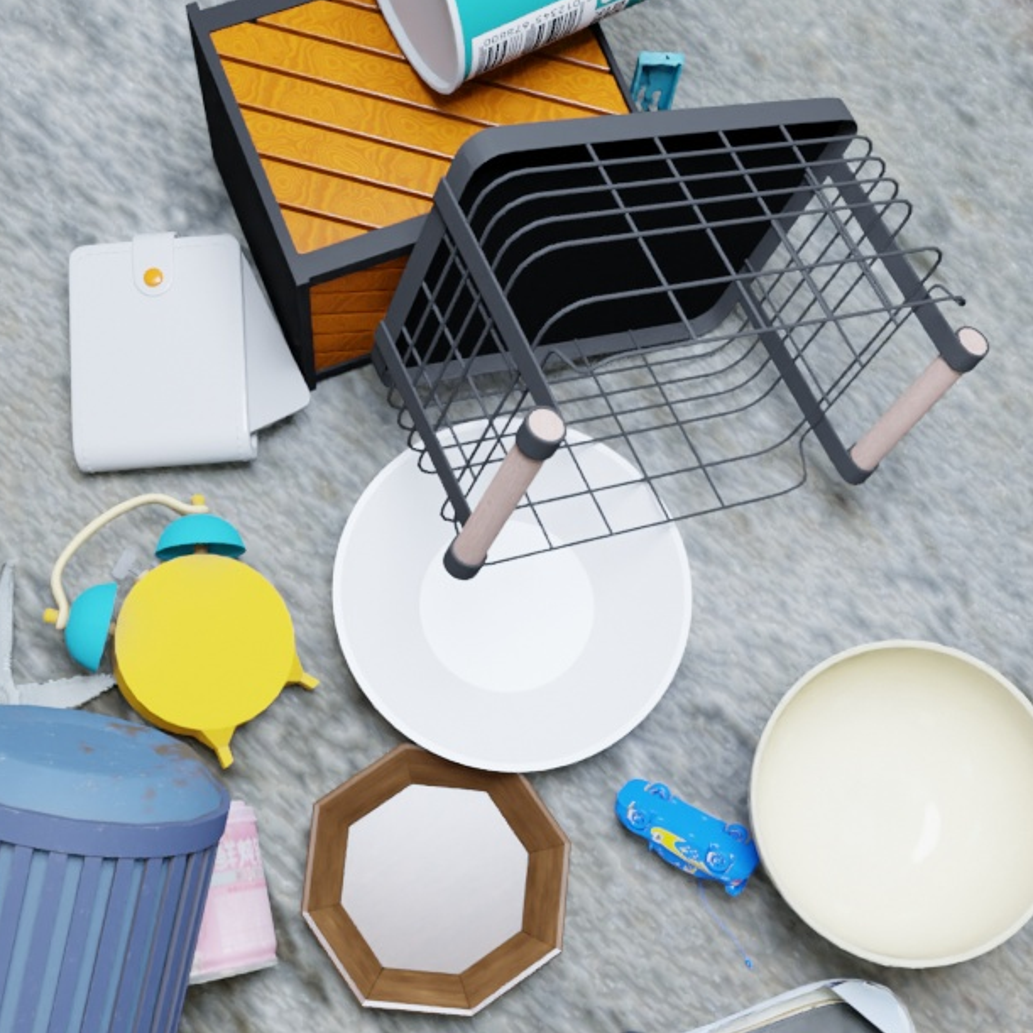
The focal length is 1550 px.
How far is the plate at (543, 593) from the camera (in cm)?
76.8
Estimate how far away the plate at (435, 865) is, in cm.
74.2
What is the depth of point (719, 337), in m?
0.632
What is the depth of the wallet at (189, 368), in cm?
77.3
